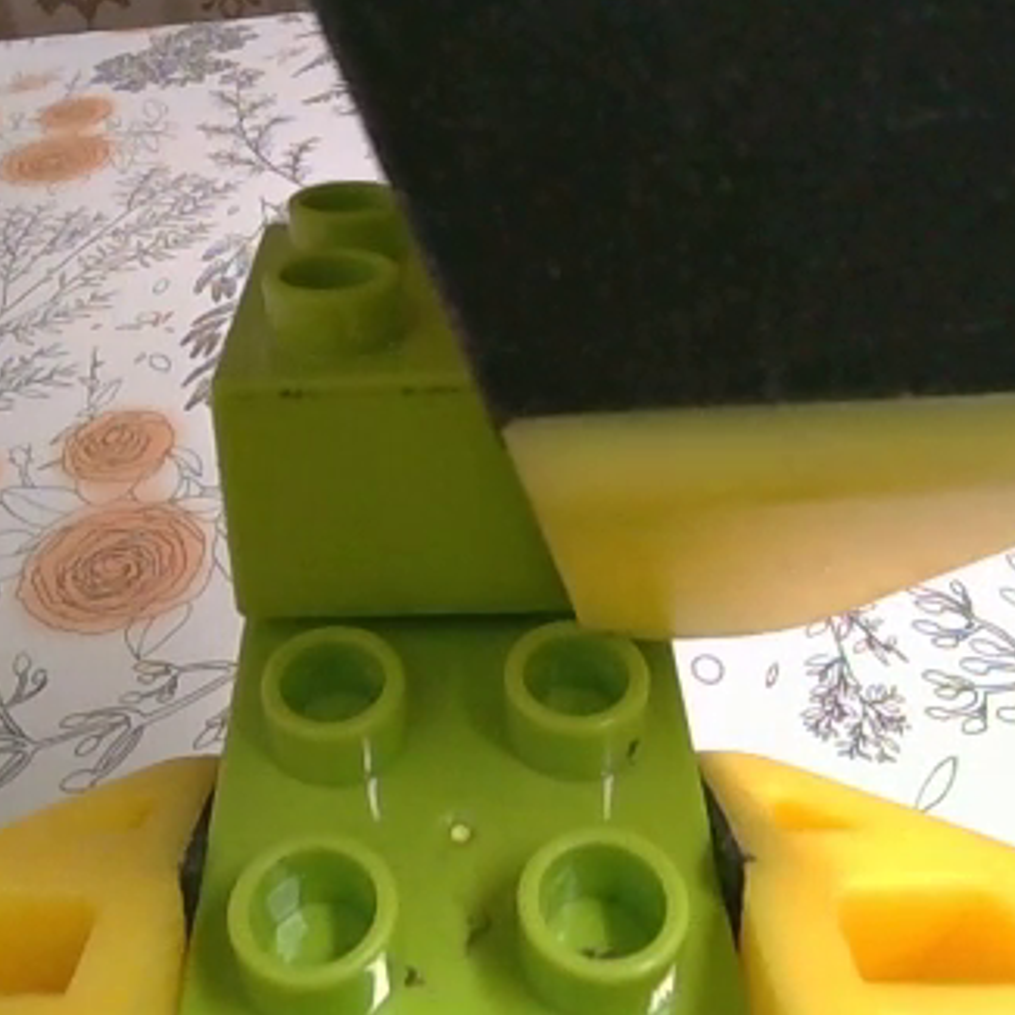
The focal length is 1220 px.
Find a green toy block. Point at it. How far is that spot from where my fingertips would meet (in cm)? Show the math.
Where the fingertips would meet: at (460, 825), depth ≈ 9.4 cm
Green toy block: at (465, 923), depth ≈ 6.9 cm
Ahead = object depth − fingertip depth = 6.9 − 9.4 = -2.5 cm
Right of the fingertips ≈ 0.0 cm
Down from the fingertips ≈ -0.4 cm
Total distance = √(ahead² + right² + down²) = √((-2.5)² + 0.0² + (-0.4)²) = 2.5 cm
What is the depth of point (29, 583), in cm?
24.9
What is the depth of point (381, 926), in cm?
6.5
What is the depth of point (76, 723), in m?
0.218
